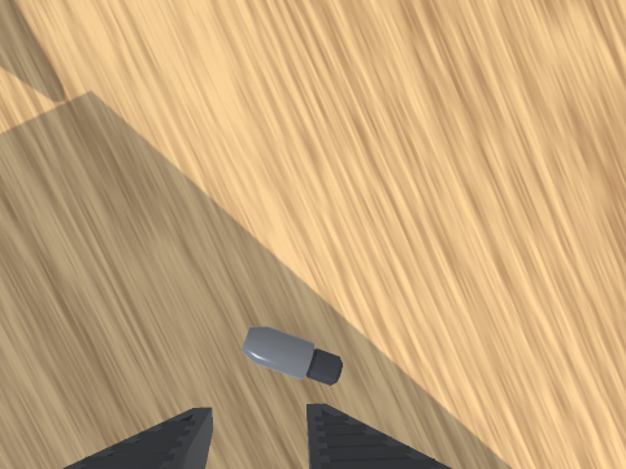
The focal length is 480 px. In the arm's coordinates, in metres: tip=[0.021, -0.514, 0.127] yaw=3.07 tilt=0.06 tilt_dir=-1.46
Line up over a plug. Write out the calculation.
Plug: at (291, 355)
Where the gripper would land: (276, 316)
Offset right in the image ≈ 0.006 m
Offset up in the image ≈ -0.013 m
Image right, in the arm's axes = (cos(yaw), sin(yaw)) = (cos(3.07), sin(3.07)) = (-0.997, 0.072)
Image up, in the arm's axes = (-sin(yaw), cos(yaw)) = (-0.072, -0.997)
Move = offset right × image right + offset up × image up = 0.006 × (-0.997, 0.072) + (-0.013) × (-0.072, -0.997) = (-0.005, 0.013) m
Goal = tip + move = (0.021, -0.514) + (-0.005, 0.013) = (0.016, -0.501) m
Length of the move = √((-0.005)² + 0.013²) = 0.014 m
Lined up before moving (within 0.02 m)? 0.014 < 0.02, so yes
